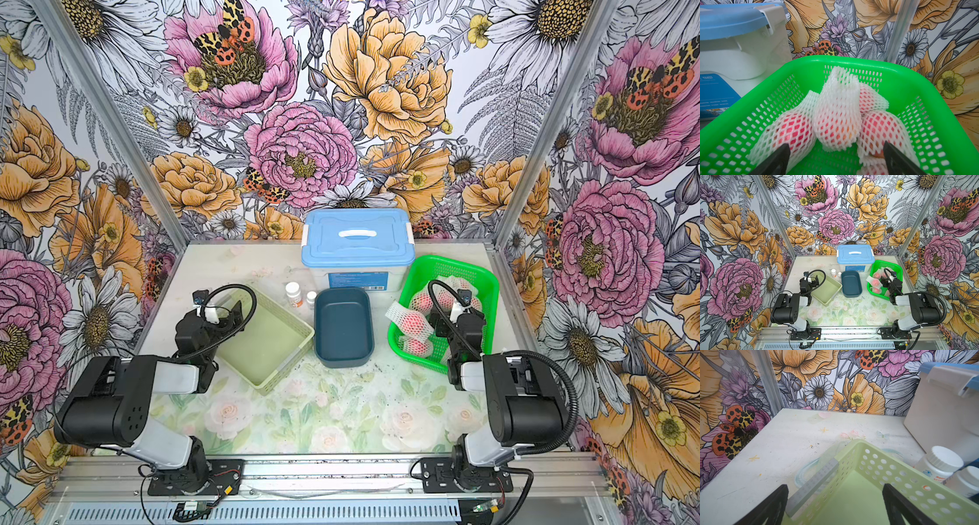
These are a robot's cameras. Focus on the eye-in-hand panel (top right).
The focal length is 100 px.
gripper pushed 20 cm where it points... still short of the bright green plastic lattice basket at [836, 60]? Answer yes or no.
No
